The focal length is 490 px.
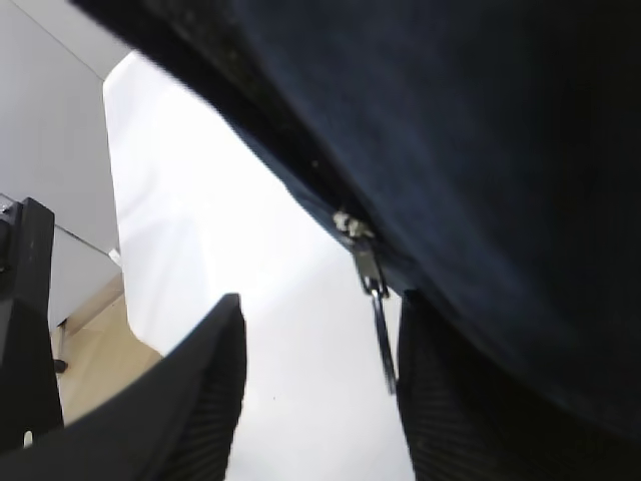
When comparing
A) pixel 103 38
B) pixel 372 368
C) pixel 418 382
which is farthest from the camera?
pixel 103 38

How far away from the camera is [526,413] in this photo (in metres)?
0.070

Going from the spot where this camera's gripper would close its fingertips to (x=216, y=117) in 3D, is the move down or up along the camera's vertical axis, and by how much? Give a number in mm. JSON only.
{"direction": "up", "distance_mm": 103}

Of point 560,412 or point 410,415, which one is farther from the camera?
point 410,415

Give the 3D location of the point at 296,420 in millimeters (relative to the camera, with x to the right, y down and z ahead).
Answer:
(-10, 75, 187)

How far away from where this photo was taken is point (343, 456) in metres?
0.169

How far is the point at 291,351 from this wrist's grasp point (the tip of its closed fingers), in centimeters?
9.1

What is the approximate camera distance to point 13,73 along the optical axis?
1.159 m

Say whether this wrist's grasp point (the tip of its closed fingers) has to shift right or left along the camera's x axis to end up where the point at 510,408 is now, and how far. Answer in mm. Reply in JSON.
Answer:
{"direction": "right", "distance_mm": 28}

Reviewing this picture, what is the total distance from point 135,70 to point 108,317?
4.211ft

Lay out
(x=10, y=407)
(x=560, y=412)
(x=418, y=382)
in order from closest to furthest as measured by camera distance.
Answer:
1. (x=560, y=412)
2. (x=418, y=382)
3. (x=10, y=407)

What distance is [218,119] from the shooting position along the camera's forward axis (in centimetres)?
36.4

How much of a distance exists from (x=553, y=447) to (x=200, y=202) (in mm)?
277

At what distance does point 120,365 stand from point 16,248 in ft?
4.090

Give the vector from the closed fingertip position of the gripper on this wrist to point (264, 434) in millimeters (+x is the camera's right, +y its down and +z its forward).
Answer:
(-21, 57, 71)

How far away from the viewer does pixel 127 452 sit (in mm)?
61

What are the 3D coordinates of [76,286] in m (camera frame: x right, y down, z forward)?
(-0.779, 0.202, 1.566)

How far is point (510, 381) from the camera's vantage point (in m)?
0.080

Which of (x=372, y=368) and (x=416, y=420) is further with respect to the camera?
(x=372, y=368)

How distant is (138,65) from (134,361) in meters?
1.102

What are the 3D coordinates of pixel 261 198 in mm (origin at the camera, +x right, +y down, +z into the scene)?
(-35, -13, 278)

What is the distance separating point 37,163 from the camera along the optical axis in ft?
4.231

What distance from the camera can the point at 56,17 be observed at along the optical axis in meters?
1.175

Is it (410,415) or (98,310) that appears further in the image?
(98,310)

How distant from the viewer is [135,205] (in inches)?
14.40

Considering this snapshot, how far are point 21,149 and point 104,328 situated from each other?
0.635 meters

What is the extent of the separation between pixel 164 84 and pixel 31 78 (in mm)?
925
